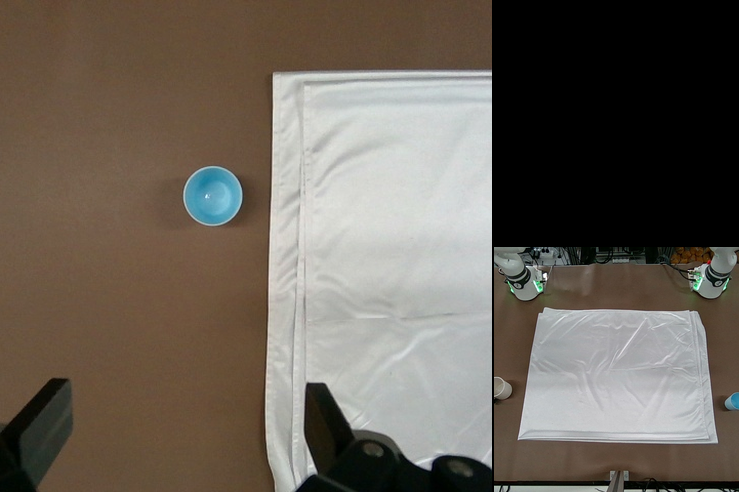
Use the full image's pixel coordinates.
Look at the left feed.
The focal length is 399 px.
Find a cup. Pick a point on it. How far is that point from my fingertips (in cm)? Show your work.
Where the fingertips would meet: at (189, 400), depth ≈ 16.4 cm
Cup: at (212, 196), depth ≈ 59.5 cm
Forward = object depth − fingertip depth = 59.5 − 16.4 = 43.1 cm
Right of the fingertips ≈ 0.8 cm
Down from the fingertips ≈ -14.3 cm
Distance = √(forward² + right² + down²) = √(43.1² + 0.8² + (-14.3)²) = 45.4 cm
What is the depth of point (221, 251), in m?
0.607
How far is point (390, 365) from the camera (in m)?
0.618
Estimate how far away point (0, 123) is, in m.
0.593
